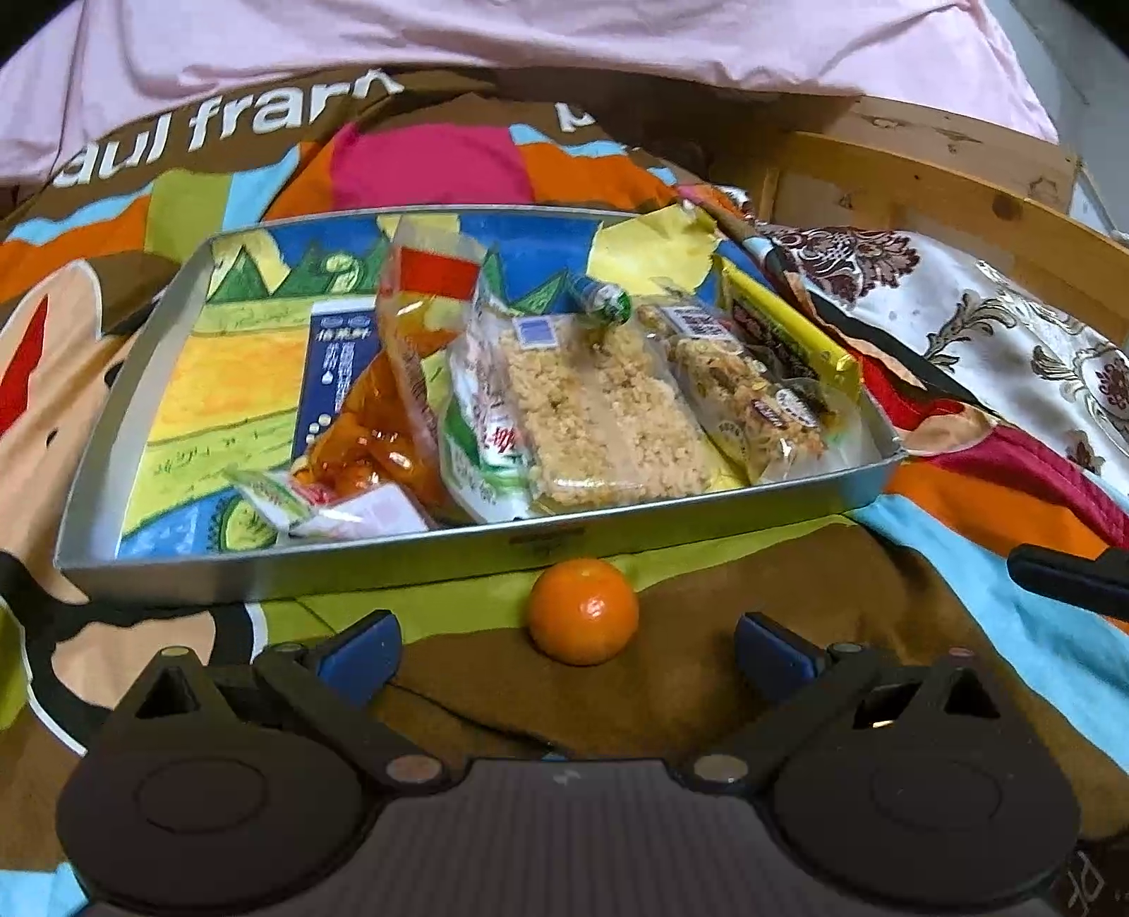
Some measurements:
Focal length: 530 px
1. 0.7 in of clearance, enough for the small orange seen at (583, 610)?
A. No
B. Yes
A. No
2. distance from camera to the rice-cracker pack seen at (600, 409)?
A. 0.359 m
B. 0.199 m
B. 0.199 m
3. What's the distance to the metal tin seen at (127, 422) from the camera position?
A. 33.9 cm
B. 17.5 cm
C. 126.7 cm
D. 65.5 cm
B. 17.5 cm
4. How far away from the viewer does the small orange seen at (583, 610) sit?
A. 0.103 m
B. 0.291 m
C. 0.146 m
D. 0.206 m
C. 0.146 m
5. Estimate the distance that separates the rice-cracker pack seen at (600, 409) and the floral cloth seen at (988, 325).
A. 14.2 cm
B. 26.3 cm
B. 26.3 cm
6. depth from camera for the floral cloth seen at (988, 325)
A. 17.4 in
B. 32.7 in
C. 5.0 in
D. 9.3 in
D. 9.3 in
